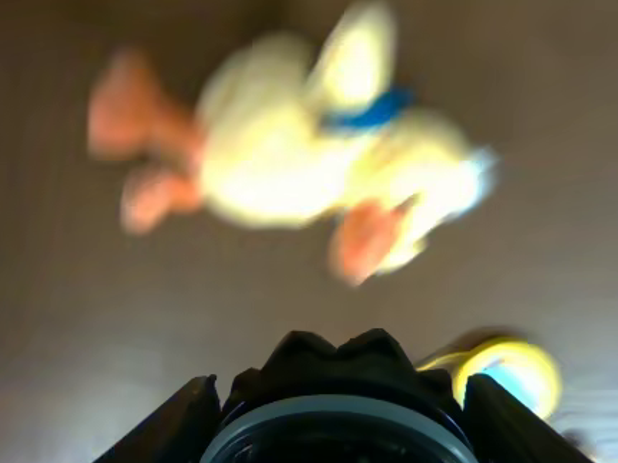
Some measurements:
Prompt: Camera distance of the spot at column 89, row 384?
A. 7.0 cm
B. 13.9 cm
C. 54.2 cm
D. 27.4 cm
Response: D. 27.4 cm

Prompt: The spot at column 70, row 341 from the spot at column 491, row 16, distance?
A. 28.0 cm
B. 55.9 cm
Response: A. 28.0 cm

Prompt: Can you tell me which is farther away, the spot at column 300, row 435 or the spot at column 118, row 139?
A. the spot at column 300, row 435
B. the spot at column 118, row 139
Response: B. the spot at column 118, row 139

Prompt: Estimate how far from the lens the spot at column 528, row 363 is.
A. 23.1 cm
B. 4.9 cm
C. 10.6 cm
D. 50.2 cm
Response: A. 23.1 cm

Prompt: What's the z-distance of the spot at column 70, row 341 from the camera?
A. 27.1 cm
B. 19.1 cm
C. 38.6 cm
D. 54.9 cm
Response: A. 27.1 cm

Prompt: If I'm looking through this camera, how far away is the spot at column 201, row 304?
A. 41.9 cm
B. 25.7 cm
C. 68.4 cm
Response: B. 25.7 cm

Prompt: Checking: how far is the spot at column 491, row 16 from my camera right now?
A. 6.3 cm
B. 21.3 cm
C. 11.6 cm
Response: B. 21.3 cm

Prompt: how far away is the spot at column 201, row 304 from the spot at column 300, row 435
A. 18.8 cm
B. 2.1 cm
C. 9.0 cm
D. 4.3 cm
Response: A. 18.8 cm

